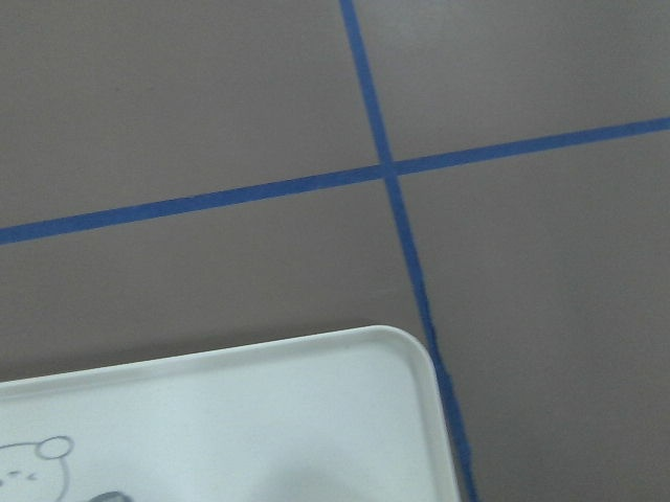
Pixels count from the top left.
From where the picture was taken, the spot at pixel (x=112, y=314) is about 29 centimeters away.
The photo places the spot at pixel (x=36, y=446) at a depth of 28 centimeters.
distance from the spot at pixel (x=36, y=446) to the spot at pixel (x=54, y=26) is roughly 26 centimeters
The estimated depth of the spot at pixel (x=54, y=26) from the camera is 31 centimeters.
